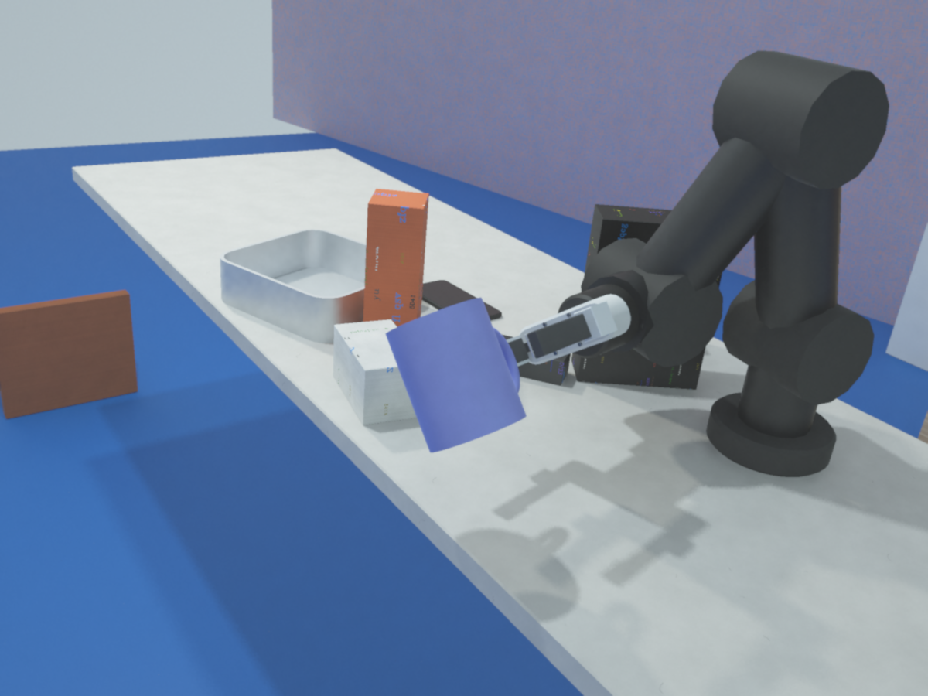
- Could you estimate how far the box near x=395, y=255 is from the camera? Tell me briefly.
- Around 1117 mm.
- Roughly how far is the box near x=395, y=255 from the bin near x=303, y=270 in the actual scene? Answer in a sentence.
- They're about 350 mm apart.
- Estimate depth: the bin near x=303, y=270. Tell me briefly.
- 1422 mm, roughly.
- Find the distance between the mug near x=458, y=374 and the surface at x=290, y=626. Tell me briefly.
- Roughly 1249 mm in a straight line.
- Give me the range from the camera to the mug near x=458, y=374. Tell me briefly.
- Roughly 731 mm from the viewpoint.
